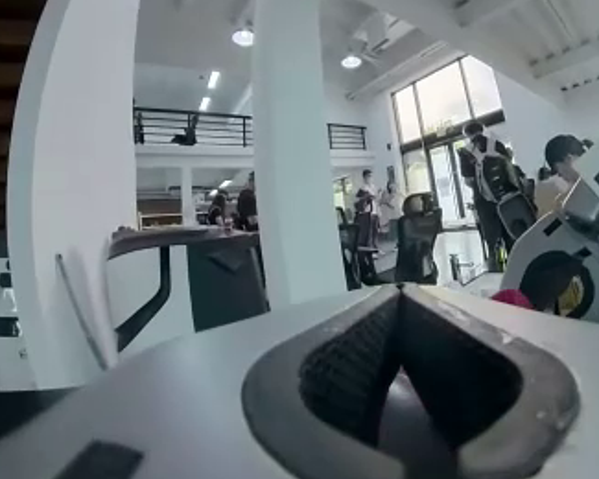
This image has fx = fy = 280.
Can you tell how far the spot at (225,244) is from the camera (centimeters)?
~129.3 centimeters
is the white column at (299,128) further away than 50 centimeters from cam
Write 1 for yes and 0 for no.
1
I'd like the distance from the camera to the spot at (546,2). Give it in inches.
~43.7 inches
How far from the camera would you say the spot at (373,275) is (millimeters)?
~2447 millimeters
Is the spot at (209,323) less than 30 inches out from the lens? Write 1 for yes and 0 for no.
0
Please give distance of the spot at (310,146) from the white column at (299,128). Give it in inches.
~3.0 inches
